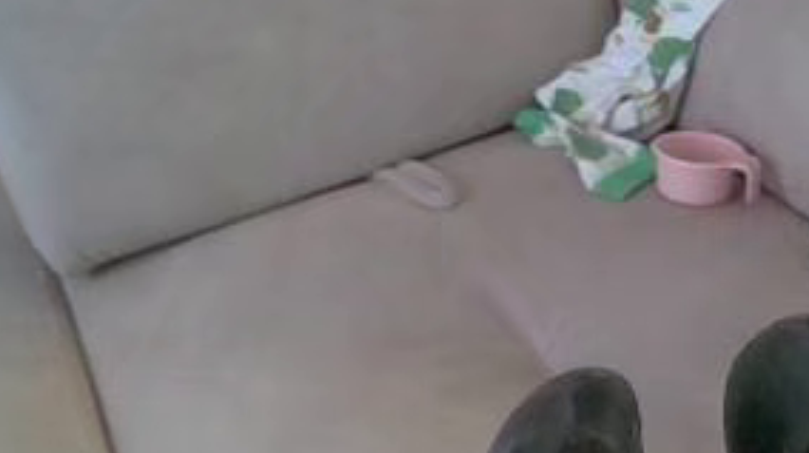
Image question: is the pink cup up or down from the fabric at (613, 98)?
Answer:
down
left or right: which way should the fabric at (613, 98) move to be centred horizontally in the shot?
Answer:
left
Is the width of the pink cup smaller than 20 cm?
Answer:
Yes.
